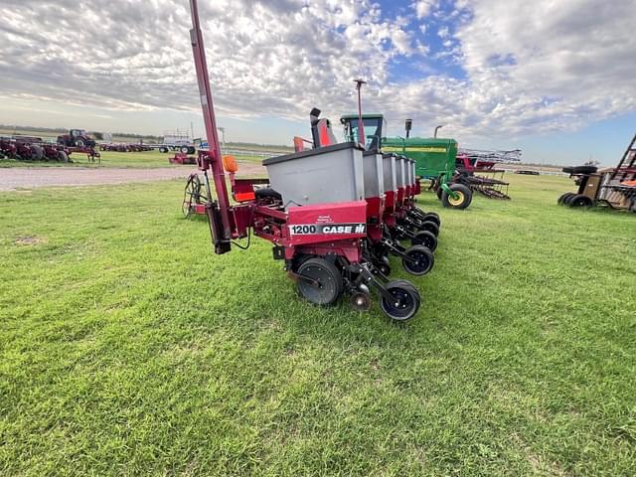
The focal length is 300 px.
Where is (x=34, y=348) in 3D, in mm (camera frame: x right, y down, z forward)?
(-2260, 875, 2354)

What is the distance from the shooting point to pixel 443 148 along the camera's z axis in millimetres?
11227

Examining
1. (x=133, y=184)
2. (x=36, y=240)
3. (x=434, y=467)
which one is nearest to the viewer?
(x=434, y=467)

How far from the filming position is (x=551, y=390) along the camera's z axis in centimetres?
215

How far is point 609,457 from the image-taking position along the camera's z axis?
1.68 metres

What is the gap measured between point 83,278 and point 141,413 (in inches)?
101

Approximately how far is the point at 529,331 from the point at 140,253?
16.6 ft

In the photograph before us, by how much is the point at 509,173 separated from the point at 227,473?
50842 millimetres

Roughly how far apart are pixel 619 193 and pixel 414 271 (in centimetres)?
1117

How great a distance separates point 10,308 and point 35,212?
5.30 metres

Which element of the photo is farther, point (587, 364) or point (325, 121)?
point (325, 121)

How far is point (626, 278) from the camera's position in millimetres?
4211

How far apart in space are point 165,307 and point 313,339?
160 centimetres

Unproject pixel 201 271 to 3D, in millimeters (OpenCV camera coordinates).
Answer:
(-1572, 448, 3977)

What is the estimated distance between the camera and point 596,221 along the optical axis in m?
8.31

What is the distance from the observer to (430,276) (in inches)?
159

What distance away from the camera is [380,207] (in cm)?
354

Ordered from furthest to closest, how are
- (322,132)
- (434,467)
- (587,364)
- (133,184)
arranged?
(133,184) → (322,132) → (587,364) → (434,467)

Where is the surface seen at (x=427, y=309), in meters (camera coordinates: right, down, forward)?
(1.17, 0.76, 3.15)

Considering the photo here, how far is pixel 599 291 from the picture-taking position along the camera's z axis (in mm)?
3768

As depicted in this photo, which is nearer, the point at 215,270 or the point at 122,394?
the point at 122,394

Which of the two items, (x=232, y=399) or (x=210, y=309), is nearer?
(x=232, y=399)

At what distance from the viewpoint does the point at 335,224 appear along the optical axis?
8.86 ft
